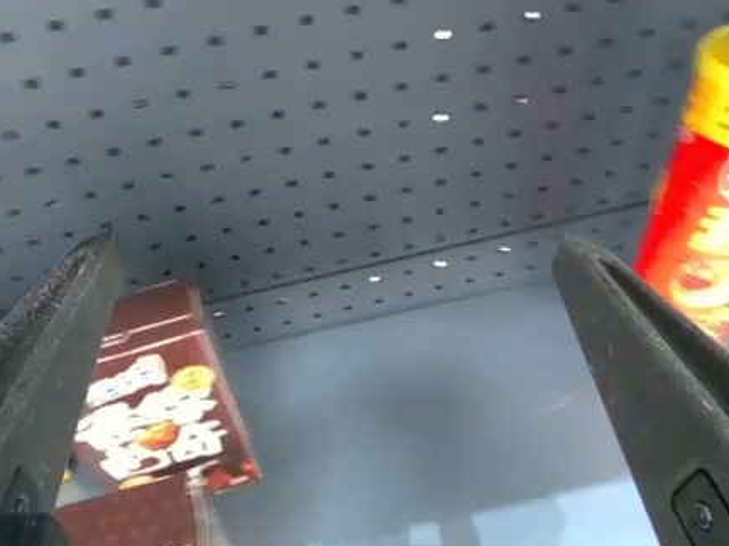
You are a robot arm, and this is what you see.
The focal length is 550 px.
camera to the spot at pixel x=44, y=430 distance pls
In cm, please. Return JSON.
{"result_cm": 8.1}
camera to the spot at pixel x=344, y=254 distance pls
In cm, please. Return JSON.
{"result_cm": 40.5}
camera to the spot at pixel x=547, y=448 distance pls
In cm, please. Return JSON.
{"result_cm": 36.8}
camera to the spot at pixel x=359, y=347 distance pls
In cm, please. Return JSON.
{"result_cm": 43.3}
camera to the spot at pixel x=273, y=196 distance pls
In cm, please. Return JSON.
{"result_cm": 35.9}
camera to the spot at pixel x=19, y=414 distance pls
In cm, please. Return JSON.
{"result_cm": 7.2}
Is the spot at pixel x=54, y=88 at less than 20cm from the camera? Return JSON.
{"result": false}
